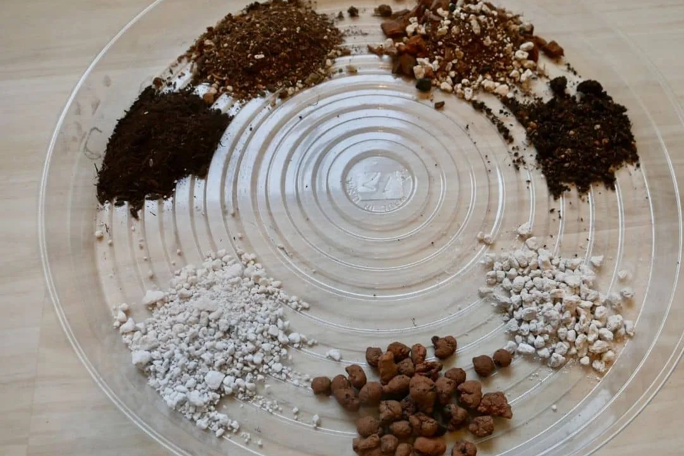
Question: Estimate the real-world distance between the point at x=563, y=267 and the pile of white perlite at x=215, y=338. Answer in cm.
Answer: ~28.4 cm.

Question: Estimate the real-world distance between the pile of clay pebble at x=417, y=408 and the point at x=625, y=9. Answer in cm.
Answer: ~43.1 cm.

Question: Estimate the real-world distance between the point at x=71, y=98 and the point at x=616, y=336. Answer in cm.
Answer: ~50.4 cm.

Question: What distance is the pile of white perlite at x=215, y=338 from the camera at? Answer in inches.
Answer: ~22.8 in.

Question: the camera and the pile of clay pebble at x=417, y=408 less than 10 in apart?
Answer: No.

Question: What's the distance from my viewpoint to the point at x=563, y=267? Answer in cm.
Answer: ~61.3 cm.

